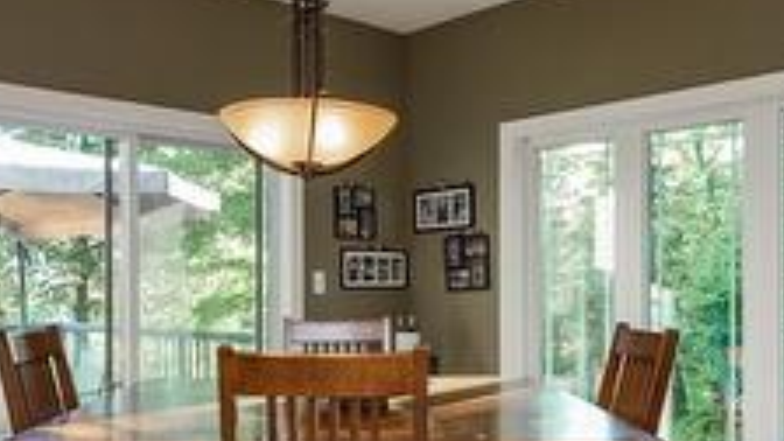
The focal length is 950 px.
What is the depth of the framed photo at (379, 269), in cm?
496.5
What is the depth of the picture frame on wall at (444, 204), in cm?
491.4
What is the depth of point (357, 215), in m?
4.895
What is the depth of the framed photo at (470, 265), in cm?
480.1
